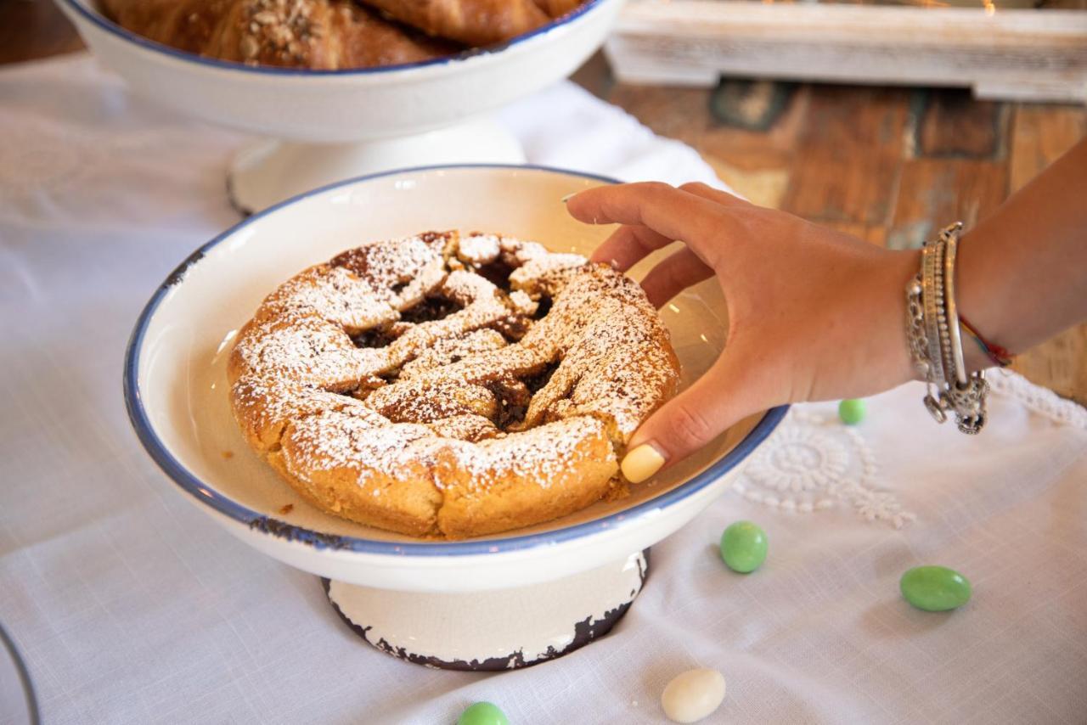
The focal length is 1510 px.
camera to the golden baked crust located at (450,382) distance pls
Give it in metres. From the viewpoint of this photo, the golden baked crust located at (450,382) is 0.542 m away.
ok so the spot at pixel (211,199) and the green candy egg located at (935,588), which one is further away from the camera in this shot Of the spot at pixel (211,199) and the green candy egg located at (935,588), the more distant from the viewpoint is the spot at pixel (211,199).
Need depth of the silver bangle bracelet located at (943,337) from the camera. Give it in metres. In camera coordinates, the silver bangle bracelet located at (943,337) has a depth of 0.485 m.
How far does the spot at pixel (474,7) lie from the point of view of this shot? Give it in metres. The z-distance from the camera to the spot at pixel (474,7) is 0.675 m.
The spot at pixel (75,442) is further than the spot at pixel (506,502) by how much? Give it in metres. Measured from the camera, the spot at pixel (75,442) sits behind the spot at pixel (506,502) by 0.149 m.
